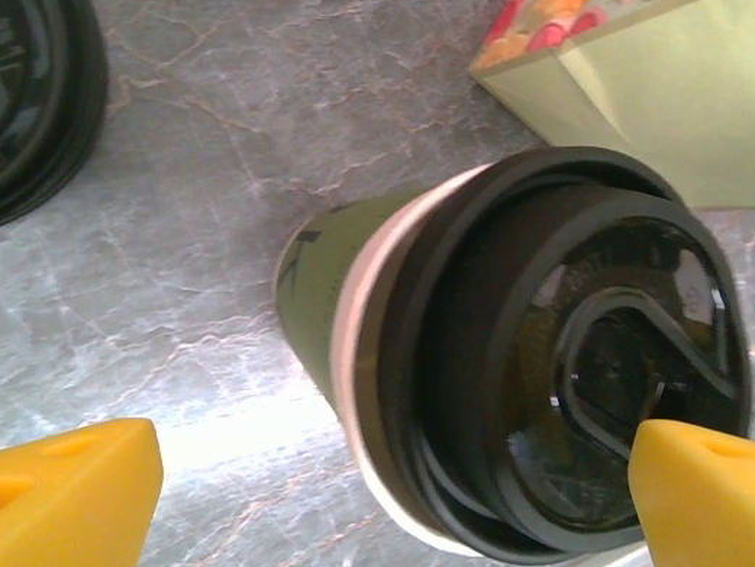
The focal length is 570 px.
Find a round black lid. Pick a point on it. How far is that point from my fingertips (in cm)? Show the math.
Where the fingertips would meet: at (394, 446), depth ≈ 9.4 cm
Round black lid: at (562, 313), depth ≈ 10.7 cm
Forward = object depth - fingertip depth = 10.7 - 9.4 = 1.3 cm
Right of the fingertips ≈ 3.2 cm
Down from the fingertips ≈ -2.0 cm
Total distance = sqrt(forward^2 + right^2 + down^2) = sqrt(1.3^2 + 3.2^2 + (-2.0)^2) = 4.0 cm
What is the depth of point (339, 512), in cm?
23.0
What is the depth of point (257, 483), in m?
0.214
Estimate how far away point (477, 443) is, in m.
0.096
